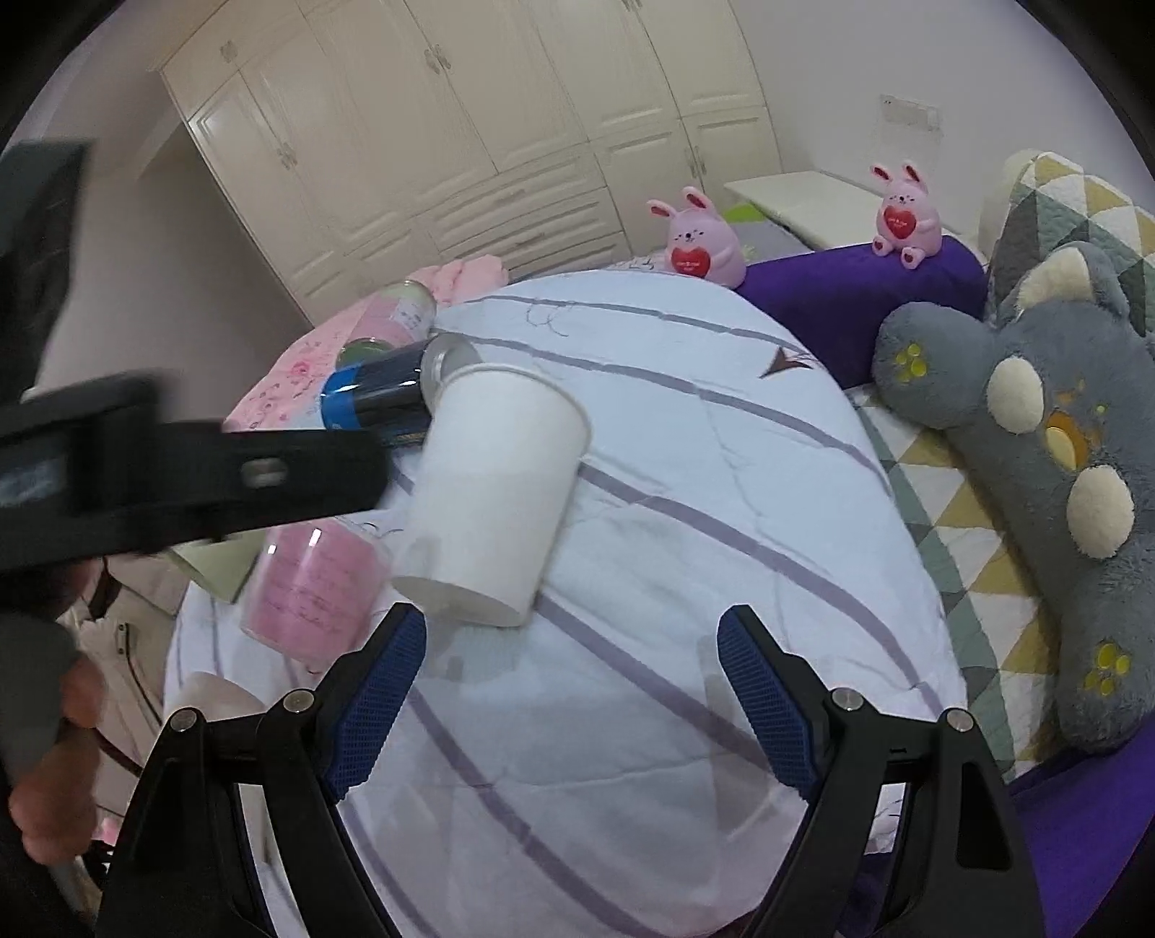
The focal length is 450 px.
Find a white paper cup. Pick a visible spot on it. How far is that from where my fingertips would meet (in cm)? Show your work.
Where the fingertips would meet: at (572, 617), depth ~ 12.9 cm
White paper cup: at (507, 441), depth ~ 15.9 cm
Ahead = object depth - fingertip depth = 15.9 - 12.9 = 3.0 cm
Right of the fingertips ~ -2.3 cm
Down from the fingertips ~ -5.6 cm
Distance = sqrt(ahead**2 + right**2 + down**2) = sqrt(3.0**2 + (-2.3)**2 + (-5.6)**2) = 6.8 cm
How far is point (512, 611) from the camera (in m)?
0.151
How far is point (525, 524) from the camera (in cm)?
15.6
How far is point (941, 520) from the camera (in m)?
0.407
